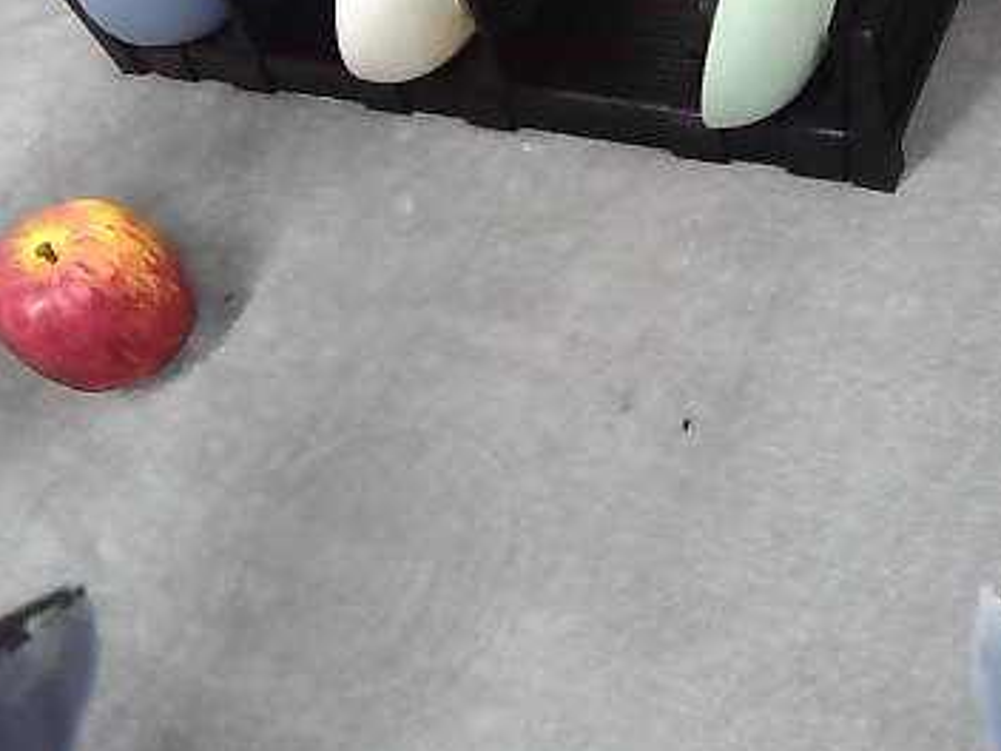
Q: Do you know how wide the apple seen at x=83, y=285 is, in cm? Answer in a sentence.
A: A gripper closing on the apple seen at x=83, y=285 needs an opening of about 7.7 centimetres.
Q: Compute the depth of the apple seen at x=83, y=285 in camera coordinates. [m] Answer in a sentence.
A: From the lens, the apple seen at x=83, y=285 is about 0.483 metres away.
